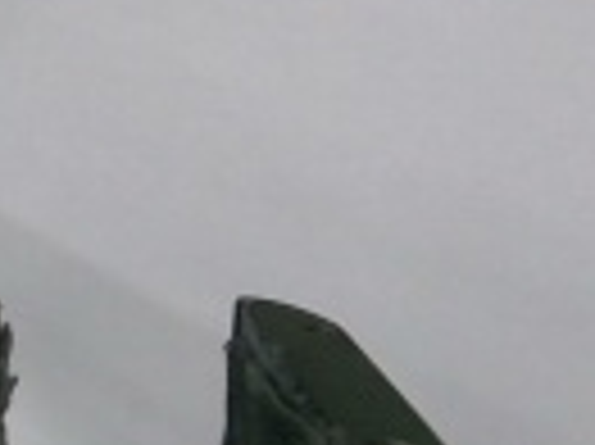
<question>Work out how far the spot at <224, 242> is from the camera's viewpoint.
[1] 10.0 inches
[2] 36.8 inches
[3] 70.8 inches
[4] 19.2 inches</question>
<answer>1</answer>
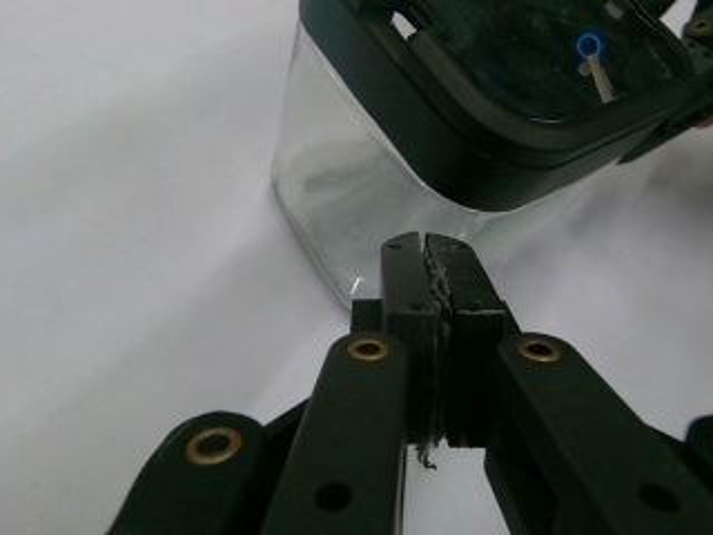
<question>Work out how far the spot at <7, 217> is from the camera's viewpoint.
[1] 5.5 inches
[2] 2.9 inches</question>
<answer>1</answer>
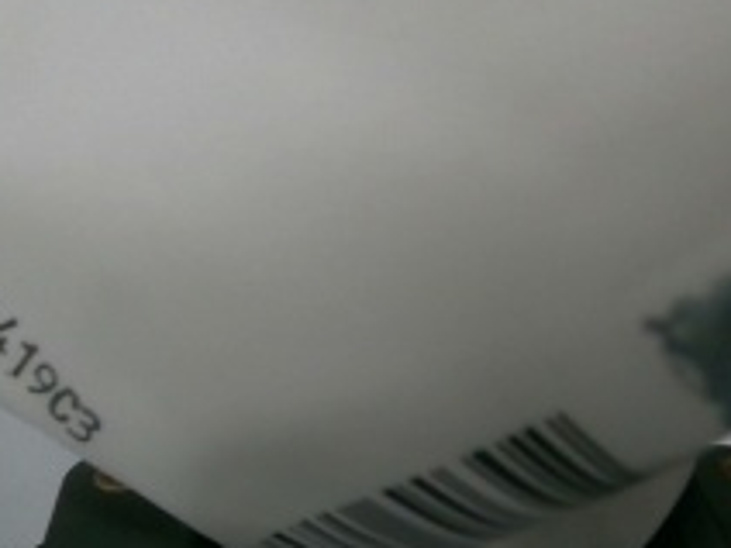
<question>Work out how far the spot at <25, 494> is from the camera's viewpoint.
[1] 7.9 inches
[2] 16.6 inches
[3] 3.8 inches</question>
<answer>1</answer>
